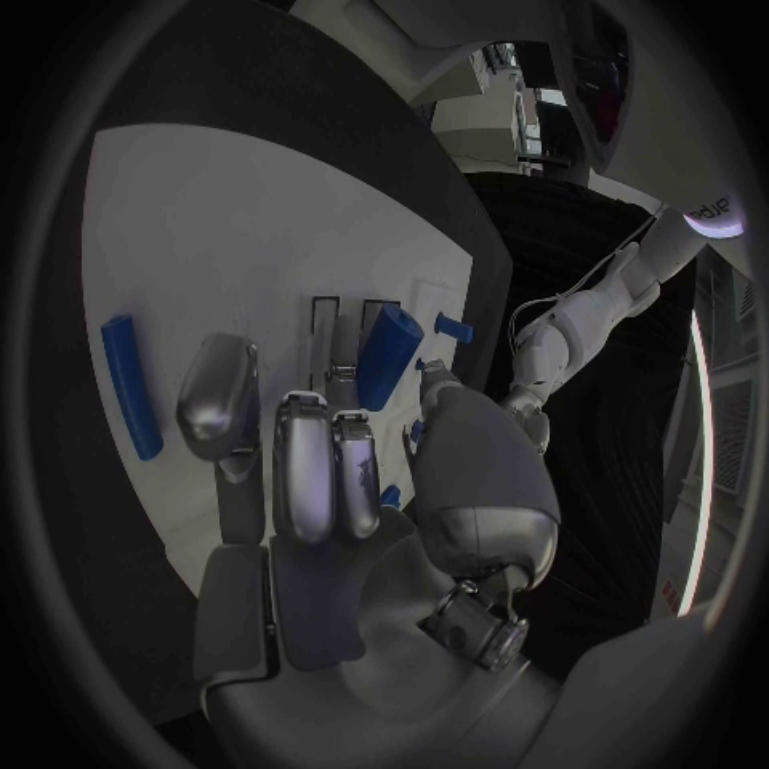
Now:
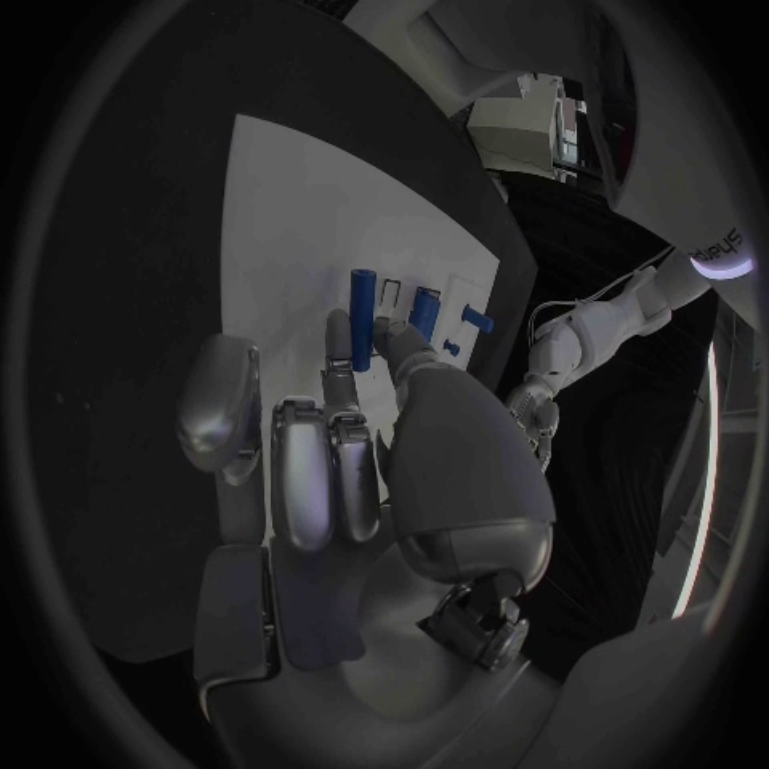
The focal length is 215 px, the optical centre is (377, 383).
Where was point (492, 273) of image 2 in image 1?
[466, 273]
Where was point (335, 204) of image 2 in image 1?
[235, 205]
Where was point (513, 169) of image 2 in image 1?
[477, 169]
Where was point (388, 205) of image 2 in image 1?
[317, 197]
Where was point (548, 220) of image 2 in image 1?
[518, 215]
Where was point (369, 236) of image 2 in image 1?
[291, 241]
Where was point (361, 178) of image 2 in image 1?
[272, 165]
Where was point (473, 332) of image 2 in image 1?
[450, 345]
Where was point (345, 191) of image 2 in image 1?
[248, 185]
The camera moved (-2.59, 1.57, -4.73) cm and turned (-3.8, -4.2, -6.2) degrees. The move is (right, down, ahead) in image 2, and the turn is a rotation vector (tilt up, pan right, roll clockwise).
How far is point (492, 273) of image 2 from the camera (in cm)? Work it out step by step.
Match in image 1: (466, 273)
Lens distortion: too large to triangulate
Depth by eye ~ 31.9 cm
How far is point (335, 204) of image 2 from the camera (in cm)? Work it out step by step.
Match in image 1: (235, 205)
Lens distortion: too large to triangulate
Depth by eye ~ 12.2 cm
